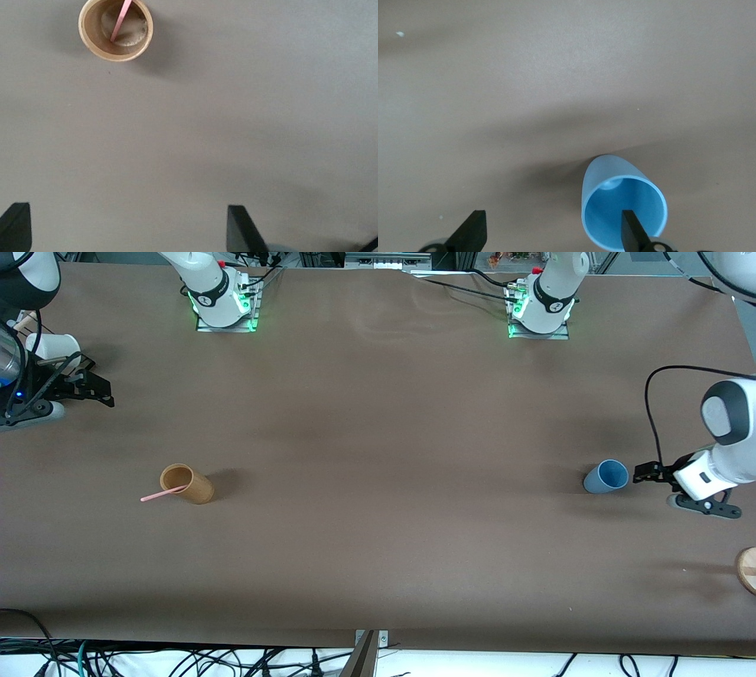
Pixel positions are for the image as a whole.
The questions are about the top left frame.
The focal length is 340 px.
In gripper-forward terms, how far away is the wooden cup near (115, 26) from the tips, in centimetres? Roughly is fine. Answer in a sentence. To be level with the wooden cup near (115, 26), the gripper must still advance 29 centimetres.
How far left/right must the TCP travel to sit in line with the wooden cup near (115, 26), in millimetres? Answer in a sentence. The lateral offset of the wooden cup near (115, 26) from the gripper fingertips is 38 millimetres left.
